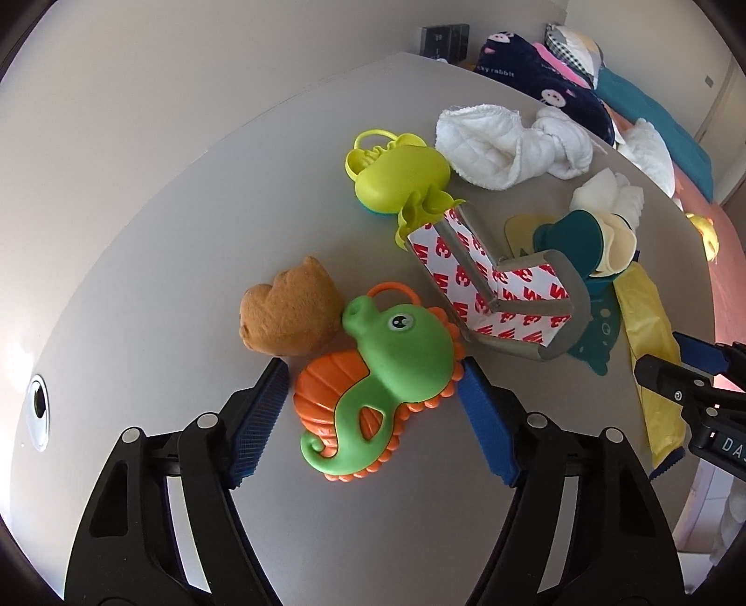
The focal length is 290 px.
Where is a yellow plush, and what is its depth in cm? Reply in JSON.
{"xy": [293, 316], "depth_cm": 10.4}
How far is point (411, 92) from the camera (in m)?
0.231
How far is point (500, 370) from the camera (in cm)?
12.2
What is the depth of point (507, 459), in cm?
6.4
